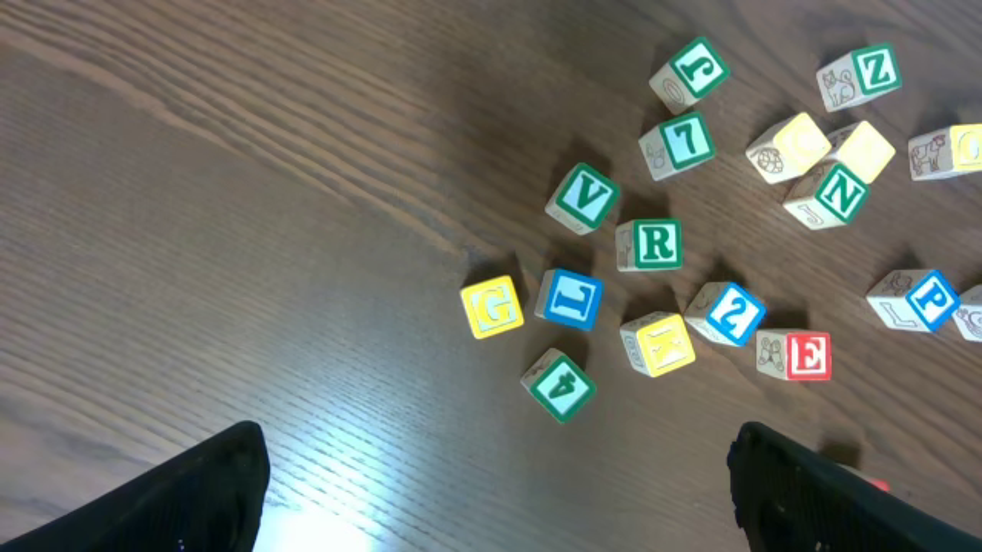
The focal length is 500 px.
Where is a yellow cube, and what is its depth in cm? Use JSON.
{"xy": [488, 298], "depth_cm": 28.5}
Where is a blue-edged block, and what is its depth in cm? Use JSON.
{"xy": [571, 292], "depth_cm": 28.9}
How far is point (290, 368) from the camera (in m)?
0.301
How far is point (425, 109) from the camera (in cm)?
31.4
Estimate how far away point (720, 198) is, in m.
0.333
